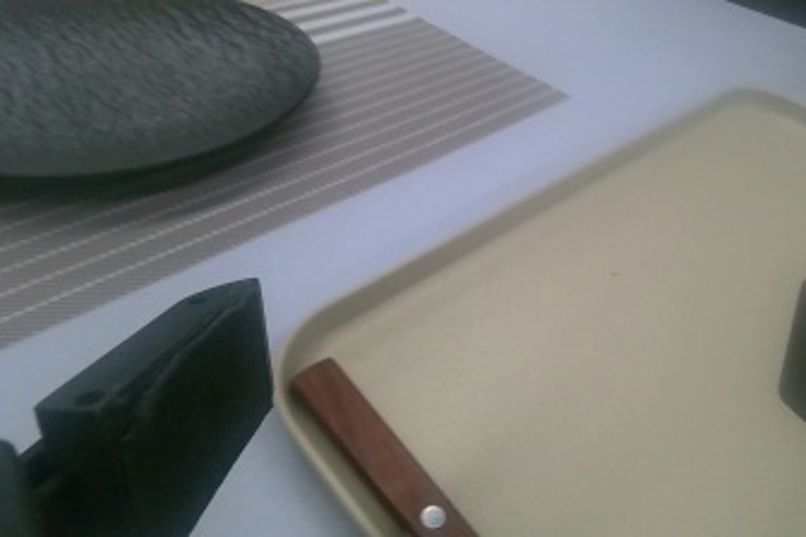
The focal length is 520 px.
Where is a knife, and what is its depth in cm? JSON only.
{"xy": [394, 473], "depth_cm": 14.5}
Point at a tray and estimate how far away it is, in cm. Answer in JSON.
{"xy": [634, 360], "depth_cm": 19.9}
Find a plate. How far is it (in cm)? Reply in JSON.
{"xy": [118, 77], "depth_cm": 28.2}
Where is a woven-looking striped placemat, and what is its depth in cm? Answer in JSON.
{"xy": [322, 133], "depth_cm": 28.1}
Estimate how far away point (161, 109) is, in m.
0.266
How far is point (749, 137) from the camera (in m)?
0.328
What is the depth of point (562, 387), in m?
0.187
